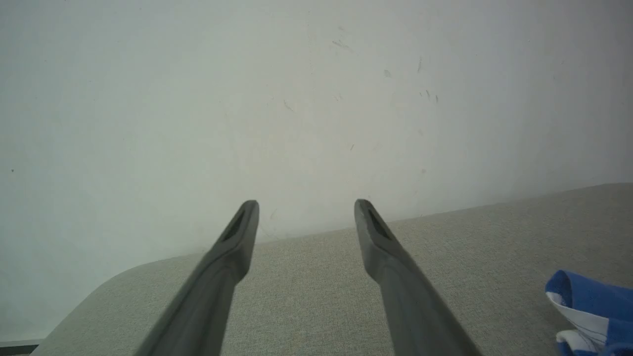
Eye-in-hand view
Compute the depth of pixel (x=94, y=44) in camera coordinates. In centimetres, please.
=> 41.6
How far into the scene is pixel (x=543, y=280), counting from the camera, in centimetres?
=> 24.4
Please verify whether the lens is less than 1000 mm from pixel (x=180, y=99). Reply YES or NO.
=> YES
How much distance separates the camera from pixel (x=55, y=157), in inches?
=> 19.2
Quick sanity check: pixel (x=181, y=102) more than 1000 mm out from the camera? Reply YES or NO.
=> NO
